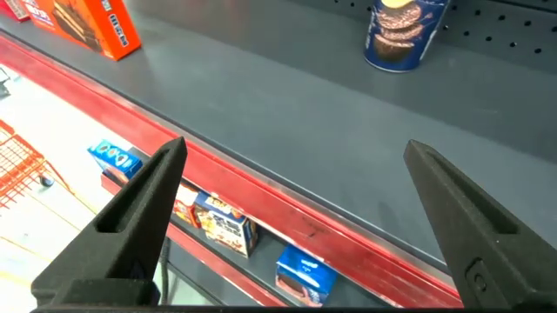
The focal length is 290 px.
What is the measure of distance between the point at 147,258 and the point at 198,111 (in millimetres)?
227

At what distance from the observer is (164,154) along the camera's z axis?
0.353ft

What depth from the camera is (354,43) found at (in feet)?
1.248

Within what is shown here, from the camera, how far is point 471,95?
325 mm

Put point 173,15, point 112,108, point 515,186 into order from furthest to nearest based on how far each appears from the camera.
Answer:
point 173,15 → point 112,108 → point 515,186

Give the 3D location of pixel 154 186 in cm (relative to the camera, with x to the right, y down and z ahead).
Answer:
(-4.0, 1.0, 9.1)

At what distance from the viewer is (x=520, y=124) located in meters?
0.299

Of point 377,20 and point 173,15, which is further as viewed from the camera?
point 173,15

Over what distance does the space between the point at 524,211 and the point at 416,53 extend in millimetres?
193

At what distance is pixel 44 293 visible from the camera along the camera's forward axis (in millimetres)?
62

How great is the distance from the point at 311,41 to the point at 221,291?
0.757m

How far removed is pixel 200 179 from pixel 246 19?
251 mm

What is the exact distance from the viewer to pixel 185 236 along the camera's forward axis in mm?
624

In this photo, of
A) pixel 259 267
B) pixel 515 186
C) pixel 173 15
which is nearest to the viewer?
pixel 515 186

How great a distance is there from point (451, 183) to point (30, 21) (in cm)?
55.2

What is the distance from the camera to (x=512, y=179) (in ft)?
0.844

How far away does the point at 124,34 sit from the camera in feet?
1.109

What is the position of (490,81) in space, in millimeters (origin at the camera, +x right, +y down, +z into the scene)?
(257, -89, 343)

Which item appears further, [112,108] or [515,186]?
[112,108]

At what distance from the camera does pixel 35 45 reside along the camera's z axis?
36.8 centimetres

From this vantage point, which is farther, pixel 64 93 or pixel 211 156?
pixel 64 93

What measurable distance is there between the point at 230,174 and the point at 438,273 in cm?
18.9

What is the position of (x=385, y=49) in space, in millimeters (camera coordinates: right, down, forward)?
(122, -119, 323)
